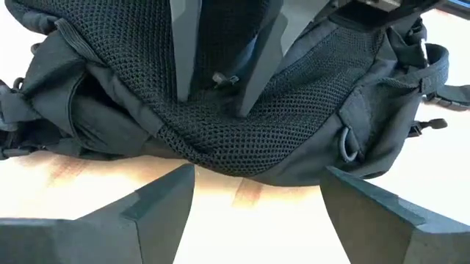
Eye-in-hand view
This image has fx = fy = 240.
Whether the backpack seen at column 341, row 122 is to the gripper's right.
Yes.
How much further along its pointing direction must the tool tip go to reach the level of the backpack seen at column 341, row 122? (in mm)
Along where the gripper points, the separation between its tips and the backpack seen at column 341, row 122 is 63 millimeters.
